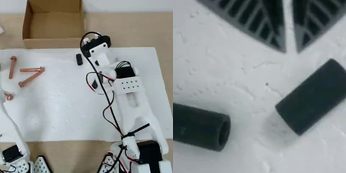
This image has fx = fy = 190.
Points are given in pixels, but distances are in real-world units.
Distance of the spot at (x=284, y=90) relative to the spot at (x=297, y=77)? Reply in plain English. Close to 1.8 cm.
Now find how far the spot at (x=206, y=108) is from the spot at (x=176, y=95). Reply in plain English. 3.2 cm or so.
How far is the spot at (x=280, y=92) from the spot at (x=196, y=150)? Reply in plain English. Straight line: 10.5 cm.
